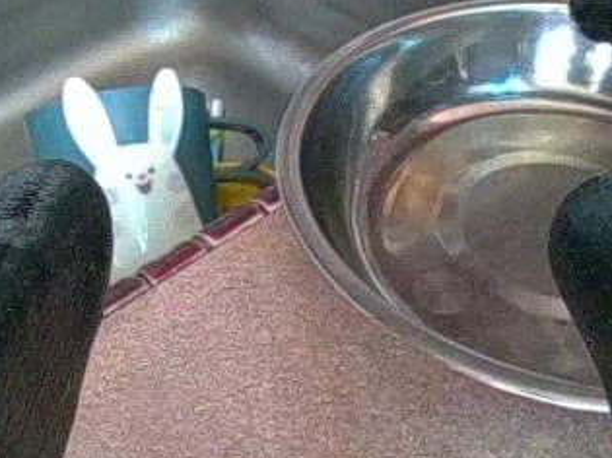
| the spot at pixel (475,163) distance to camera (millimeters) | 236 |
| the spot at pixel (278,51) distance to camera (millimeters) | 513 |
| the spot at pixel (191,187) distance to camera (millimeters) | 344 |
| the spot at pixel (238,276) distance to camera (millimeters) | 209 |
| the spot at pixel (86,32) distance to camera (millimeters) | 514 |
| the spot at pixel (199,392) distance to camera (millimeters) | 186 |
